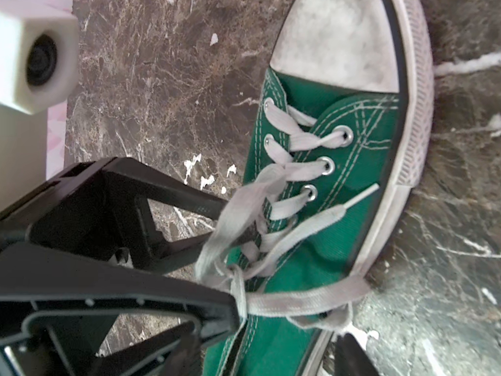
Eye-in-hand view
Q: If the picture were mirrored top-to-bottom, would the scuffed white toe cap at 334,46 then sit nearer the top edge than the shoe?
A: No
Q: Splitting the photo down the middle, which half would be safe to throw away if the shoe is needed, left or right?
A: Left
